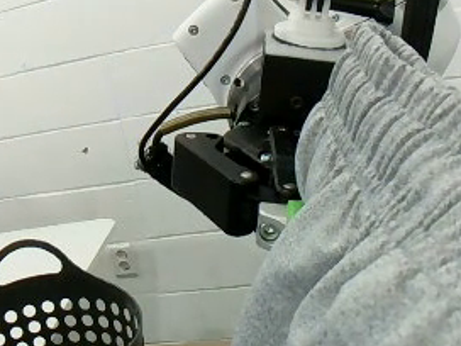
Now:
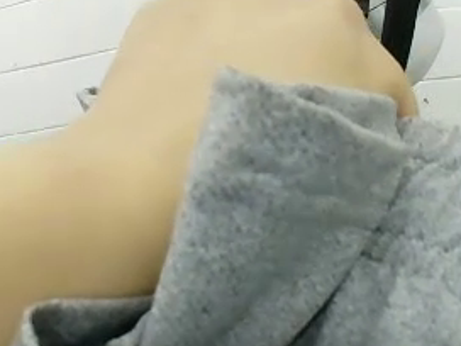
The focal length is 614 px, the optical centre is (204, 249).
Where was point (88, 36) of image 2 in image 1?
[98, 37]
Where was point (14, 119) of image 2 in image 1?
[24, 120]
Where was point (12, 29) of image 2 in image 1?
[22, 30]
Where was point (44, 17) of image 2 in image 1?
[54, 19]
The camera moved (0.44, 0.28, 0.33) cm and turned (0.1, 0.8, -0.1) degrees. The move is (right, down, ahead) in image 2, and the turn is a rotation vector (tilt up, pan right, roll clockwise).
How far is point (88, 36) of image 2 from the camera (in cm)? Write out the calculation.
Match in image 1: (98, 37)
Lens distortion: too large to triangulate
Depth: about 162.5 cm
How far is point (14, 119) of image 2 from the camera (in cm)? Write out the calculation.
Match in image 1: (24, 120)
Lens distortion: too large to triangulate
Depth: about 173.2 cm
